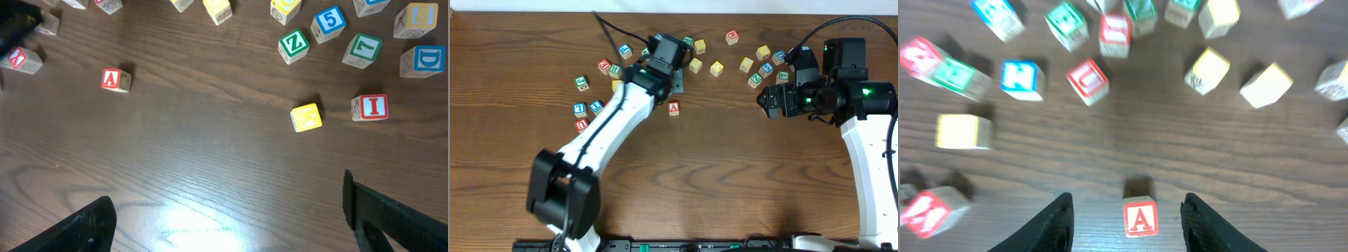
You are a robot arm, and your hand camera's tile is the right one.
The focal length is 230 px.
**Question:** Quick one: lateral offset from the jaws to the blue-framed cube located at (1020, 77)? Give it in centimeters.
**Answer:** 10.0 cm left

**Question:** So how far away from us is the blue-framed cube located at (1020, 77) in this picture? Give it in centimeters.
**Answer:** 21.7 cm

